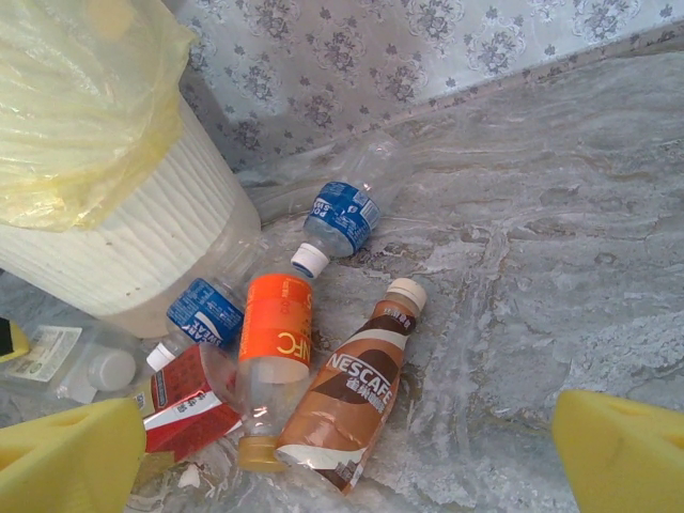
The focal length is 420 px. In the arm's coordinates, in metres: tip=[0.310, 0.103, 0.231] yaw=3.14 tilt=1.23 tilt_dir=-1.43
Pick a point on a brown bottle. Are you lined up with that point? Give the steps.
Brown bottle: pixel (347, 412)
Going straight down, the gripper lands: below the picture
Gap right in the picture ~ -0.065 m
Gap up in the picture ~ 0.073 m
Picture right, in the arm's axes = (cos(yaw), sin(yaw)) = (cos(3.14), sin(3.14)) = (-1.000, 0.002)
Picture up, in the arm's axes = (-sin(yaw), cos(yaw)) = (-0.002, -1.000)
Move = gap right * picture right + gap up * picture up = -0.065 * (-1.000, 0.002) + 0.073 * (-0.002, -1.000) = (0.065, -0.073) m
Target = tip + move = (0.310, 0.103) + (0.065, -0.073) = (0.375, 0.030) m
Distance to move = sqrt(0.065**2 + (-0.073)**2) = 0.098 m
Lined up (within 0.02 m)? 0.098 >= 0.02, so no
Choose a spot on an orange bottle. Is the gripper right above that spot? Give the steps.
Orange bottle: pixel (273, 353)
Going straight down, the gripper lands: below the picture
Gap right in the picture ~ -0.124 m
Gap up in the picture ~ 0.128 m
Picture right, in the arm's axes = (cos(yaw), sin(yaw)) = (cos(3.14), sin(3.14)) = (-1.000, 0.002)
Picture up, in the arm's axes = (-sin(yaw), cos(yaw)) = (-0.002, -1.000)
Move = gap right * picture right + gap up * picture up = -0.124 * (-1.000, 0.002) + 0.128 * (-0.002, -1.000) = (0.124, -0.128) m
Target = tip + move = (0.310, 0.103) + (0.124, -0.128) = (0.434, -0.025) m
Distance to move = sqrt(0.124**2 + (-0.128)**2) = 0.178 m
Lined up (within 0.02 m)? 0.178 >= 0.02, so no
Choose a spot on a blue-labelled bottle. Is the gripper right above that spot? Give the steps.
Blue-labelled bottle: pixel (342, 214)
Going straight down, the gripper lands: below the picture
Gap right in the picture ~ -0.062 m
Gap up in the picture ~ 0.256 m
Picture right, in the arm's axes = (cos(yaw), sin(yaw)) = (cos(3.14), sin(3.14)) = (-1.000, 0.002)
Picture up, in the arm's axes = (-sin(yaw), cos(yaw)) = (-0.002, -1.000)
Move = gap right * picture right + gap up * picture up = -0.062 * (-1.000, 0.002) + 0.256 * (-0.002, -1.000) = (0.061, -0.256) m
Target = tip + move = (0.310, 0.103) + (0.061, -0.256) = (0.371, -0.153) m
Distance to move = sqrt(0.061**2 + (-0.256)**2) = 0.263 m
Lined up (within 0.02 m)? 0.263 >= 0.02, so no
